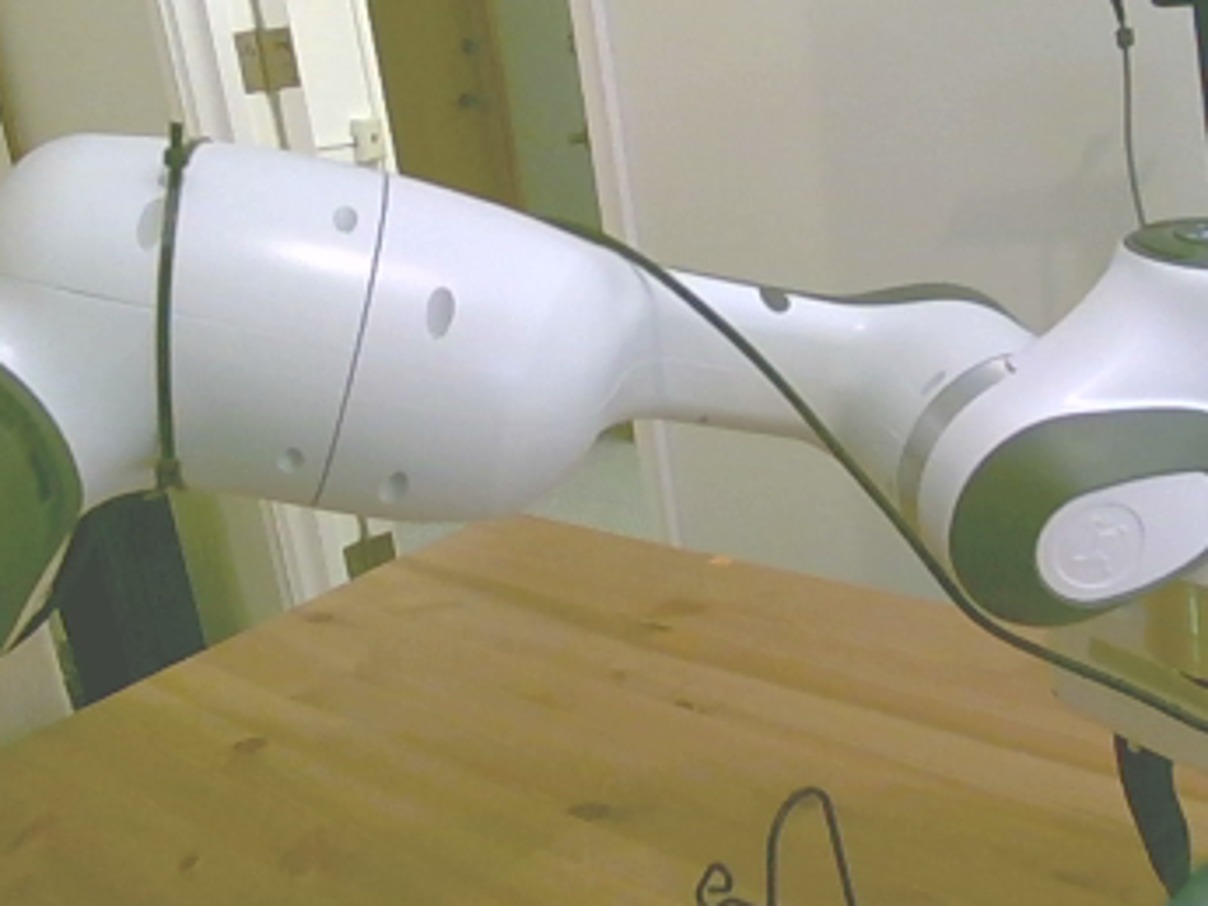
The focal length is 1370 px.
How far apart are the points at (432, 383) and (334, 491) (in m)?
0.04
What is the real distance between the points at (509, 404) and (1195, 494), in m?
0.24
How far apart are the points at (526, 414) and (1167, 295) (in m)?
0.23
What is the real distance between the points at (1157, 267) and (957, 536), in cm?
12.0
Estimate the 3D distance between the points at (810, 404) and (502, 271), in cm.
20.5
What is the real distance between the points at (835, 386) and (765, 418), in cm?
3.2
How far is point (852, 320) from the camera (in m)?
0.57
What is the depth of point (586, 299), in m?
0.42
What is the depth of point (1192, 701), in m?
0.59
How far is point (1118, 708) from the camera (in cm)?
63.0
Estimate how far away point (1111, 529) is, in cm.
47.1
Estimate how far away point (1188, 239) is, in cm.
49.4
